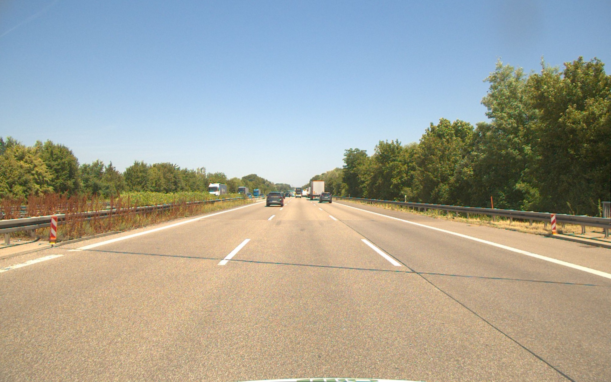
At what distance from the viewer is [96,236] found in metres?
16.1

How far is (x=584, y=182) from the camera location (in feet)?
76.6

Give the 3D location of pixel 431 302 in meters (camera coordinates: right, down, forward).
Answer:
(1.66, 1.50, 7.04)

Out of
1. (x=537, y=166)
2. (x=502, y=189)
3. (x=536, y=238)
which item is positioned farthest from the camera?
(x=502, y=189)

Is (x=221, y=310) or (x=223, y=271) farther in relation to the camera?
(x=223, y=271)

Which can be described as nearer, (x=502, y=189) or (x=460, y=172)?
(x=502, y=189)

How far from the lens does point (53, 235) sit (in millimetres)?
14838

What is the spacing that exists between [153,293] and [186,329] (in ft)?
6.94

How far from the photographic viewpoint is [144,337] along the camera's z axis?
5.31m

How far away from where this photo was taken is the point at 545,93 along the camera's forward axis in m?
24.2

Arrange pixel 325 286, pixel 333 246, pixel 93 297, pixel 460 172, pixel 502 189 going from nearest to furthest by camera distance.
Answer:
pixel 93 297 → pixel 325 286 → pixel 333 246 → pixel 502 189 → pixel 460 172

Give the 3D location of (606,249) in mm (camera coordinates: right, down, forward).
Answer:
(7968, 1574, 13844)

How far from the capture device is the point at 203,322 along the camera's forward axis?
231 inches

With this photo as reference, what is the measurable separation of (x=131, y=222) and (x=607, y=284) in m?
16.6

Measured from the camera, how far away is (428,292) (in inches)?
307

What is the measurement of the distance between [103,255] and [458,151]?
1627 inches

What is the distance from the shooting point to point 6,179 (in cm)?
5694

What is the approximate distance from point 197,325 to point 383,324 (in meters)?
2.11

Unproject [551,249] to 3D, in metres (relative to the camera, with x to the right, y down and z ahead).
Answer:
(6.47, 1.56, 13.81)

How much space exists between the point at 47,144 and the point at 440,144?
50606 mm

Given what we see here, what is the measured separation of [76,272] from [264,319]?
4952 mm

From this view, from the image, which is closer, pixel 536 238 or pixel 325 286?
pixel 325 286

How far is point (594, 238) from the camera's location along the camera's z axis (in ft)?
51.2
